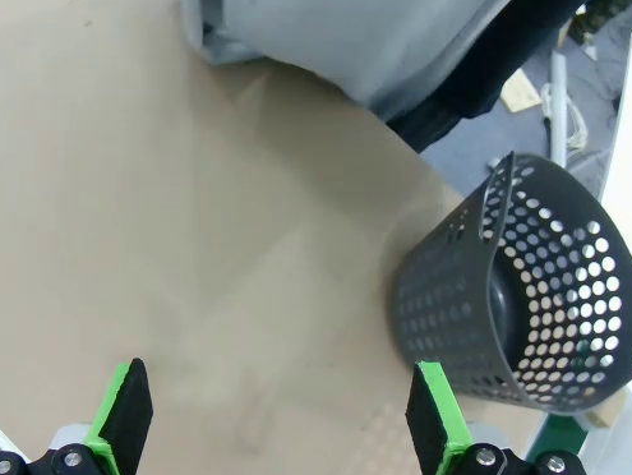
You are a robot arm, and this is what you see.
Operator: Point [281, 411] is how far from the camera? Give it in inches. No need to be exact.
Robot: Approx. 18 inches
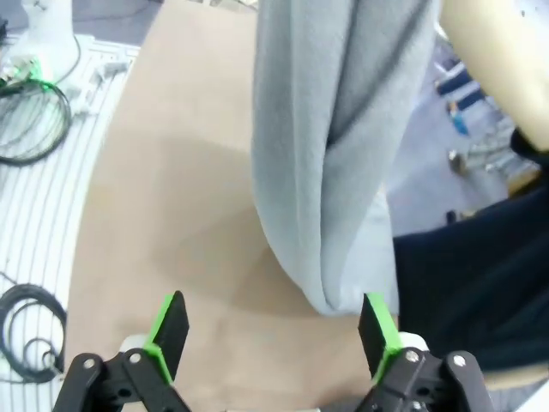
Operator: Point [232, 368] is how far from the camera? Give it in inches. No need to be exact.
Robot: Approx. 17 inches
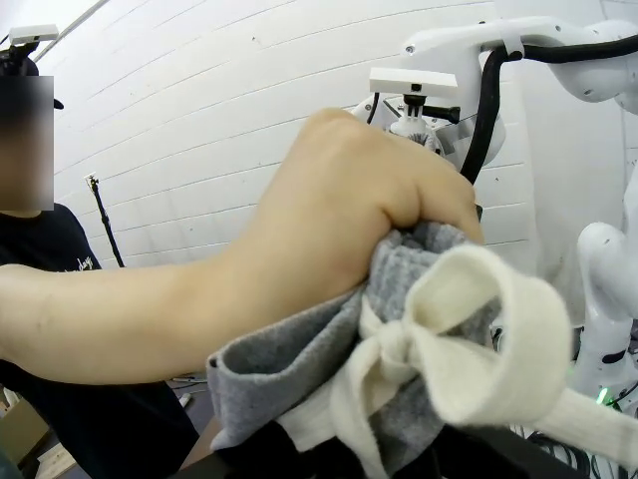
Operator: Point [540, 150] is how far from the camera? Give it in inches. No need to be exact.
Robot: Approx. 57 inches
